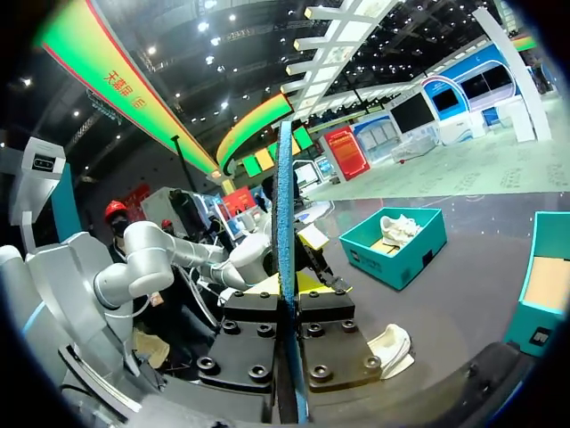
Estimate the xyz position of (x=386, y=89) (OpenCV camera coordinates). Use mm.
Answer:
(5363, -6331, 7903)

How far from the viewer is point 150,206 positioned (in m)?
4.280

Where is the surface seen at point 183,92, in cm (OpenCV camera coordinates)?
(-365.4, -392.9, 495.9)

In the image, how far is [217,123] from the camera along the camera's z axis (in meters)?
7.372

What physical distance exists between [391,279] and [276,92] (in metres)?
8.520

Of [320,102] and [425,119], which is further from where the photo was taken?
[320,102]

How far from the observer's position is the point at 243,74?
557.5 centimetres

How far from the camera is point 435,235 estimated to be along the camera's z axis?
511 millimetres

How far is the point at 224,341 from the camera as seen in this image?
61mm

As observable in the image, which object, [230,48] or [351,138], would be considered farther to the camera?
[351,138]

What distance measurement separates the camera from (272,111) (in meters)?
7.256

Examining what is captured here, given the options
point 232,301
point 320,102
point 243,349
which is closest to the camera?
point 243,349

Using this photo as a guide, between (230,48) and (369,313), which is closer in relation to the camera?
(369,313)

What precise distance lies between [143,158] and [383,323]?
8.894 metres

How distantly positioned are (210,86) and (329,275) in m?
7.333

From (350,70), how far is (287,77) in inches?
128.16

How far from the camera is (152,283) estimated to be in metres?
0.347

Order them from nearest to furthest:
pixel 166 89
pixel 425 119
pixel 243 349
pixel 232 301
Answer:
pixel 243 349
pixel 232 301
pixel 166 89
pixel 425 119

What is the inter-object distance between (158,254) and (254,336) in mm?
457

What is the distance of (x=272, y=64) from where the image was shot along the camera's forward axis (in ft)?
18.538

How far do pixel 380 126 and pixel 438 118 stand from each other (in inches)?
117.12

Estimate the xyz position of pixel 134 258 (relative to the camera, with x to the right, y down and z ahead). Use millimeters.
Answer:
(-381, 130, 334)

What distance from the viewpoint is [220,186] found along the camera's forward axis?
8406 mm
